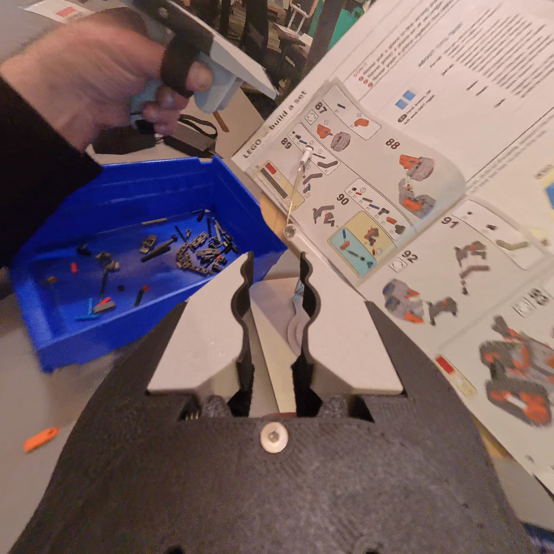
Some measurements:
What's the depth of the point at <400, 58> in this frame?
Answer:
Around 23.2 cm
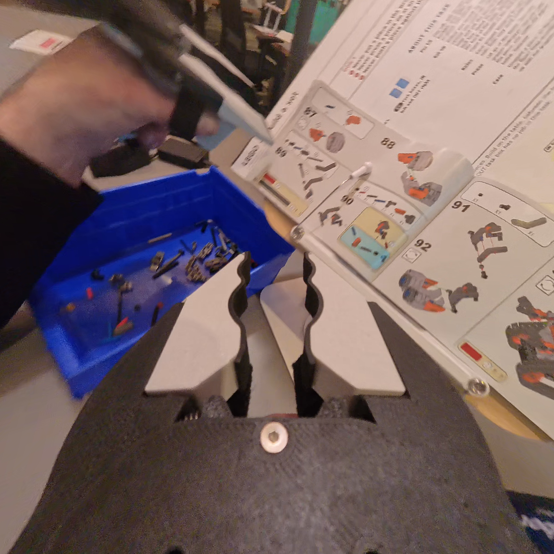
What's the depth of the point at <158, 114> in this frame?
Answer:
Around 20.2 cm
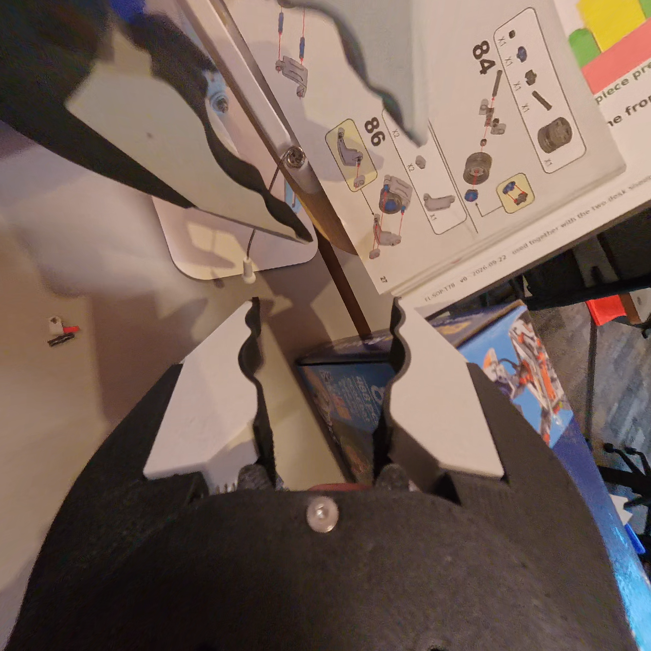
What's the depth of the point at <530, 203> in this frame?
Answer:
Around 14.4 cm
